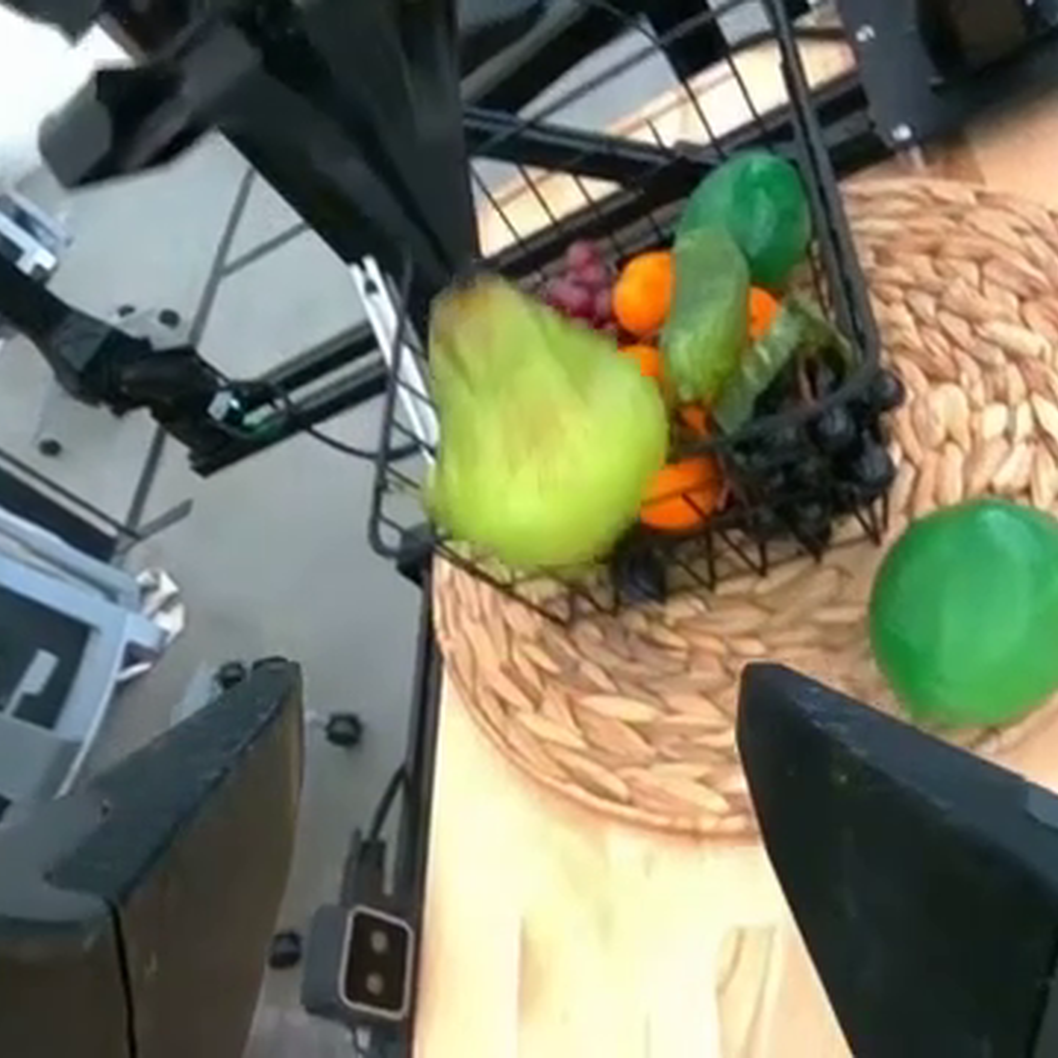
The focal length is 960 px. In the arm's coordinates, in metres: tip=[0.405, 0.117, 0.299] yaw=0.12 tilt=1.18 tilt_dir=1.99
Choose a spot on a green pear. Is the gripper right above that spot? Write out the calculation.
Green pear: pixel (539, 418)
Going straight down, the gripper lands: below the picture
Gap right in the picture ≈ -0.037 m
Gap up in the picture ≈ 0.143 m
Picture right, in the arm's axes = (cos(yaw), sin(yaw)) = (cos(0.12), sin(0.12)) = (0.993, 0.120)
Picture up, in the arm's axes = (-sin(yaw), cos(yaw)) = (-0.120, 0.993)
Move = gap right × picture right + gap up × picture up = -0.037 × (0.993, 0.120) + 0.143 × (-0.120, 0.993) = (-0.054, 0.138) m
New position = tip + move = (0.405, 0.117) + (-0.054, 0.138) = (0.351, 0.255) m
Length of the move = √((-0.054)² + 0.138²) = 0.148 m
Lined up (within 0.02 m)? 0.148 ≥ 0.02, so no
